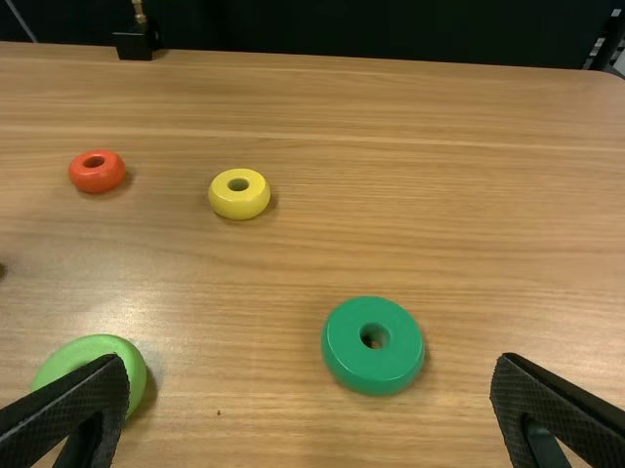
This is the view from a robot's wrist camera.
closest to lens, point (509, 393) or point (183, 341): Point (509, 393).
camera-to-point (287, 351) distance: 22.3 cm.
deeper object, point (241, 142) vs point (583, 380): Point (241, 142).
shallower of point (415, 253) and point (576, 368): Point (576, 368).
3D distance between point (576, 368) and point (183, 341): 23.4 cm.
